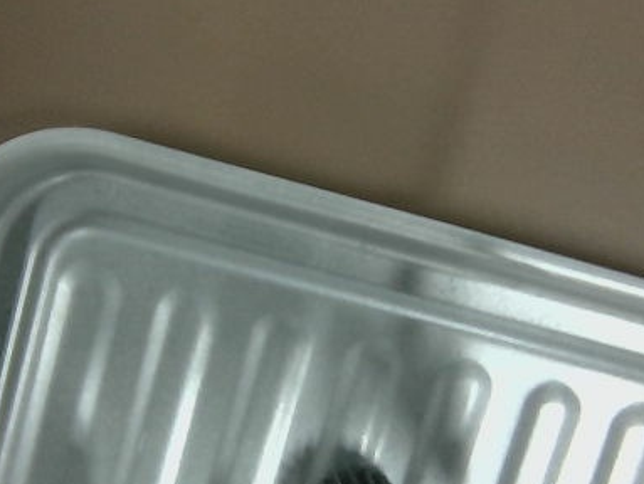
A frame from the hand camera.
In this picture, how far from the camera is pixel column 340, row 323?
around 16.2 cm
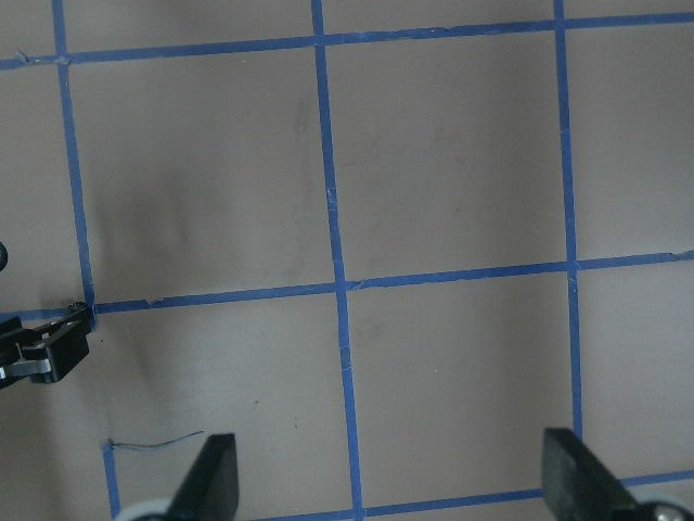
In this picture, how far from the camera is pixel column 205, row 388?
around 50.6 cm
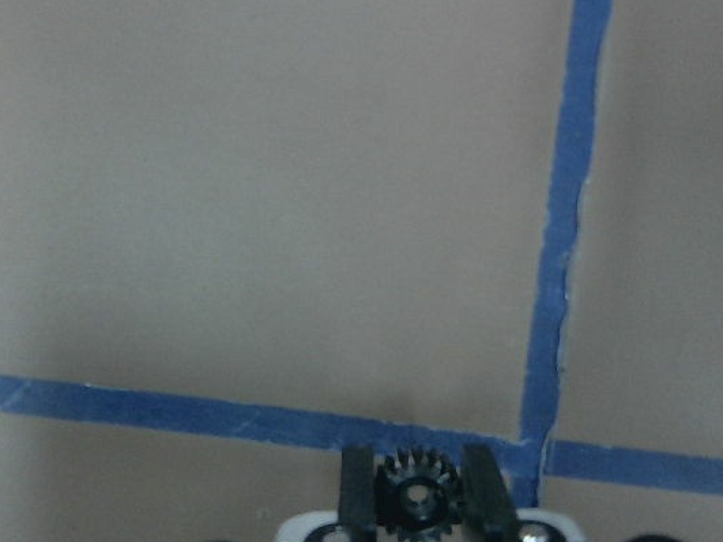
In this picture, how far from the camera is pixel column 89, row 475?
around 17.2 cm
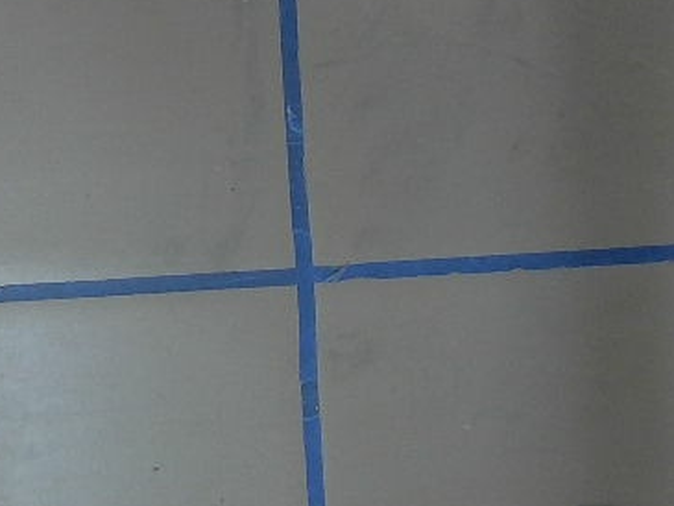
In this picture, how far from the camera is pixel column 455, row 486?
around 52.2 cm
